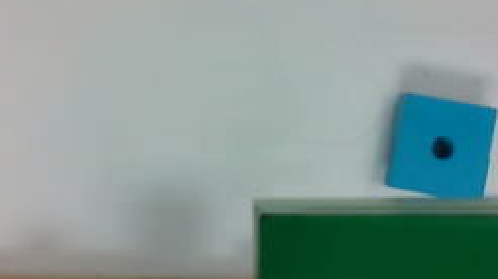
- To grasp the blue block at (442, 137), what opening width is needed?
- About 7.0 cm
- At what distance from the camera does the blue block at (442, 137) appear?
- About 46.1 cm
